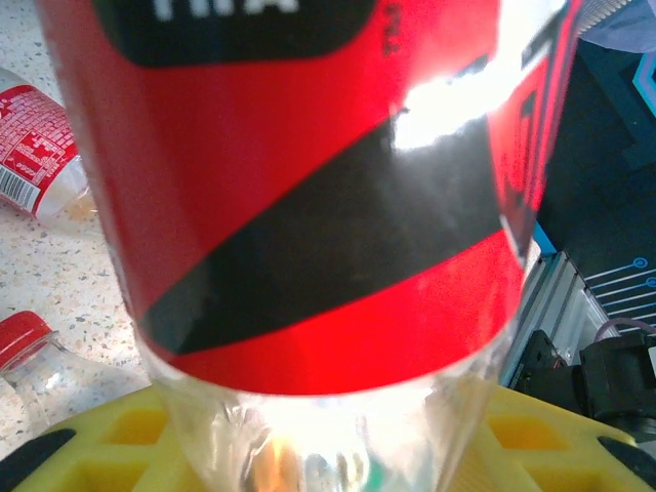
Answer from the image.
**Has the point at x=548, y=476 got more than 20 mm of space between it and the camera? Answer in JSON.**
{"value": true}

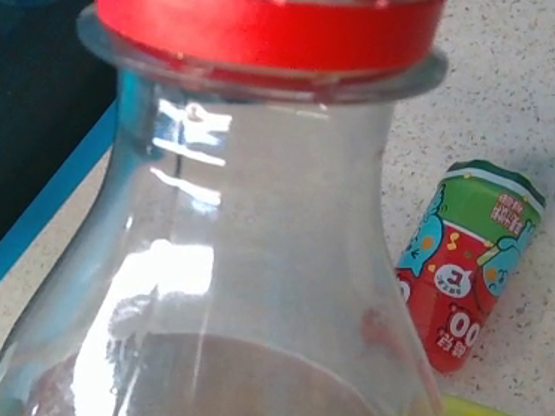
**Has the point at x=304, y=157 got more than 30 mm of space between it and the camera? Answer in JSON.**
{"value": true}

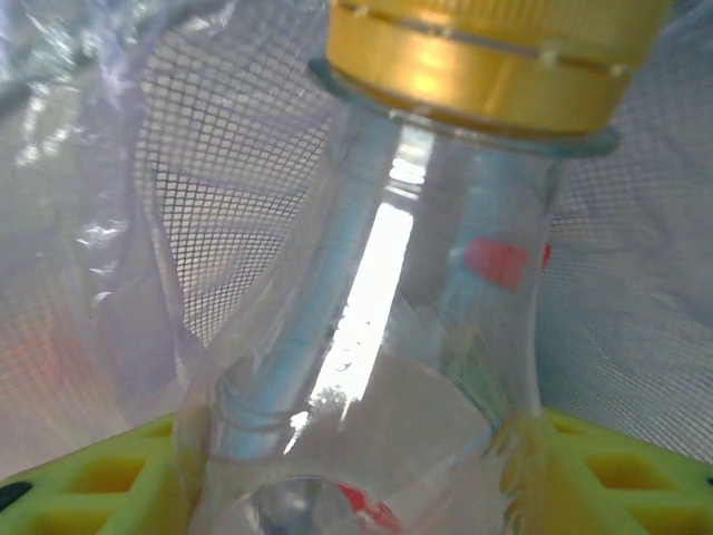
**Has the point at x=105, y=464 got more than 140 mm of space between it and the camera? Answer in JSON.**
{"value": false}

